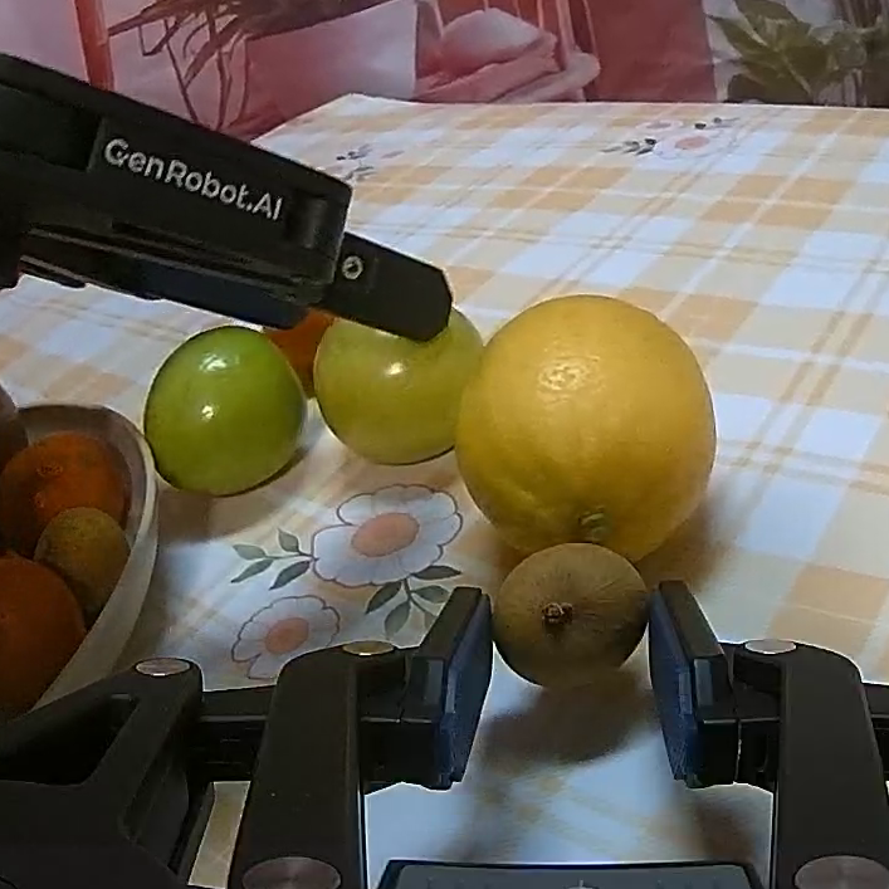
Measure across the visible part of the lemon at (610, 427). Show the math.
True size ≈ 5.2 cm
Edge pixels: (459, 415), (715, 436)
Size in the image = √((715 - 459)² + (436 - 415)²) = 257 px
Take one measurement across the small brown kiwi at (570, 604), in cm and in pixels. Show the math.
True size ≈ 2.2 cm
Edge pixels: (570, 543), (570, 685)
Size in the image = 685 - 543 = 142 px
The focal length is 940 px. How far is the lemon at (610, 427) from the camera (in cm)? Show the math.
Depth = focal length · true size / size in the image = 940 · 5.2 / 257 = 19.0 cm
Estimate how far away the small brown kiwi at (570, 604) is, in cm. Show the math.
Depth = focal length · true size / size in the image = 940 · 2.2 / 142 = 14.6 cm
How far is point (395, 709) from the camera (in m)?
0.097
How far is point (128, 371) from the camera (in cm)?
34.8
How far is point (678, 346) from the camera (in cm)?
19.8
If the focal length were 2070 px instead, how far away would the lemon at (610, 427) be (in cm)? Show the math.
Depth = focal length · true size / size in the image = 2070 · 5.2 / 257 = 41.9 cm
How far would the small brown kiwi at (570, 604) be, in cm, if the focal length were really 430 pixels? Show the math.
Depth = focal length · true size / size in the image = 430 · 2.2 / 142 = 6.7 cm
